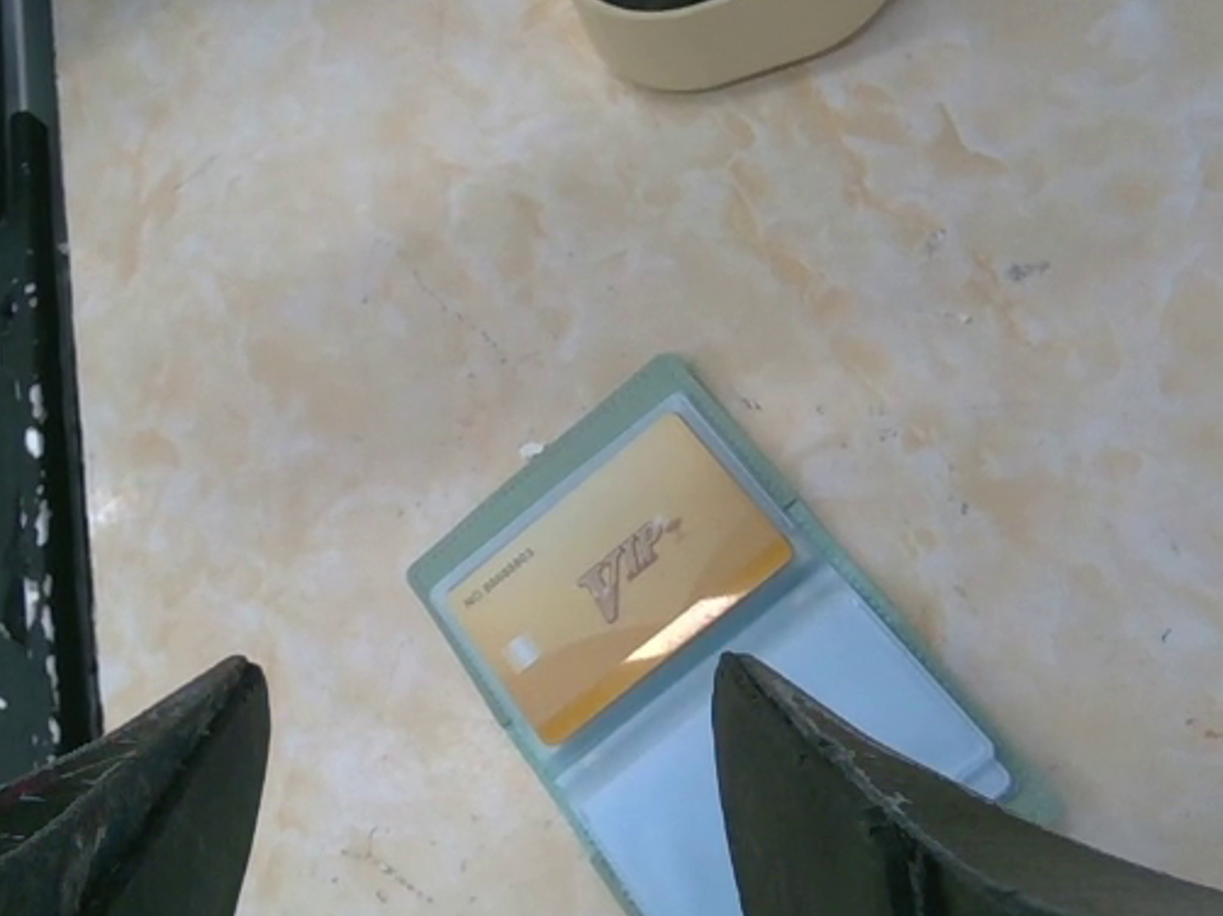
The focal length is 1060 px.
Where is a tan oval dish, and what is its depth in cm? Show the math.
Position in the image: (763, 28)
Opposite edges: (581, 17), (870, 17)
Span in pixels = 870 − 581 = 289 px
Physical span ≈ 8.5 cm
Distance from the camera = focal length × physical span ÷ span in pixels = 1060 × 8.5 ÷ 289 = 31.2 cm
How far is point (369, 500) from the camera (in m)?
0.336
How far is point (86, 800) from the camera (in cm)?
9.1
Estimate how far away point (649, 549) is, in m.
0.290
